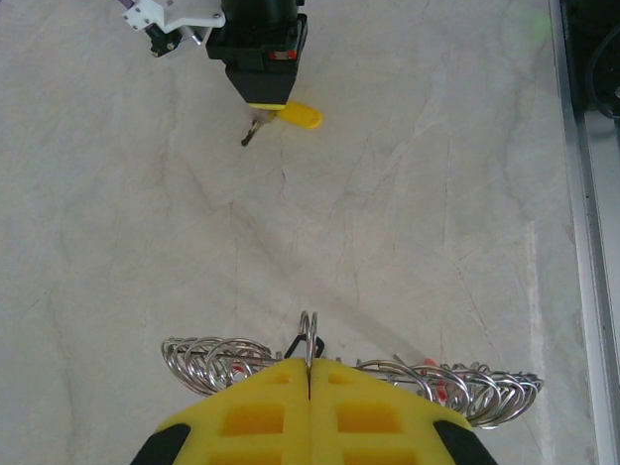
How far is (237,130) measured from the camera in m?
0.387

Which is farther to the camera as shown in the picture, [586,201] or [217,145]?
[217,145]

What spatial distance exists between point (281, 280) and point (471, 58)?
0.913 ft

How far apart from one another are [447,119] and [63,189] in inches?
15.14

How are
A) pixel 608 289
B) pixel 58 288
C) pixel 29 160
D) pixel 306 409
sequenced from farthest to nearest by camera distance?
pixel 29 160
pixel 58 288
pixel 608 289
pixel 306 409

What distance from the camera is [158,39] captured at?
30.9cm

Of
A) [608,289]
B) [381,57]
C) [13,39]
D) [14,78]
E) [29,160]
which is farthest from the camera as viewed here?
[13,39]

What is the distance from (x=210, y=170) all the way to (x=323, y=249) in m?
0.139

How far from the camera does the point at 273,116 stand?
15.17 inches

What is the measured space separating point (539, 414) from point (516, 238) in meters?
0.125

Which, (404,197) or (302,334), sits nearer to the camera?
(302,334)

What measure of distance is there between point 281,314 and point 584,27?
37.0 centimetres

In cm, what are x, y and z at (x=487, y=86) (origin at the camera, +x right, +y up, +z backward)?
(16.3, 13.4, -35.7)

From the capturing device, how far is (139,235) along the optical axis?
0.359 metres

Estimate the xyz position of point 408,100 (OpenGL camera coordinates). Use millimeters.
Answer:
(92, 124, -366)

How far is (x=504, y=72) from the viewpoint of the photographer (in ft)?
1.181

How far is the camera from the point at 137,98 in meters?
0.428

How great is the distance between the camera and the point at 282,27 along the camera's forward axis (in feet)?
0.918

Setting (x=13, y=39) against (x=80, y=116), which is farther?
(x=13, y=39)

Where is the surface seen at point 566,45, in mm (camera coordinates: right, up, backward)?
(237, 173, -359)

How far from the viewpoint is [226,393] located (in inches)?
2.90

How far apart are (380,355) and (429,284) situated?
0.066 m

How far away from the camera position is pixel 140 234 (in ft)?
1.179
